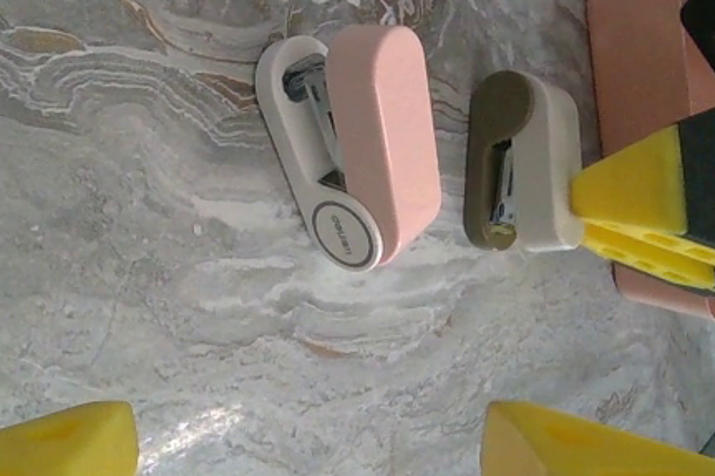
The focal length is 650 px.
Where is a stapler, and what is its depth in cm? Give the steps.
Position in the image: (345, 105)
Endpoints: (334, 38), (376, 266)
Size in pixels = sqrt((376 - 334)^2 + (266 - 38)^2) = 232 px
Actual size ≈ 6.2 cm
Depth = focal length * actual size / size in pixels = 650 * 6.2 / 232 = 17.4 cm
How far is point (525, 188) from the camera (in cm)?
23.7
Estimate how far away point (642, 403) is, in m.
0.364
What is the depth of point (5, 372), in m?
0.134
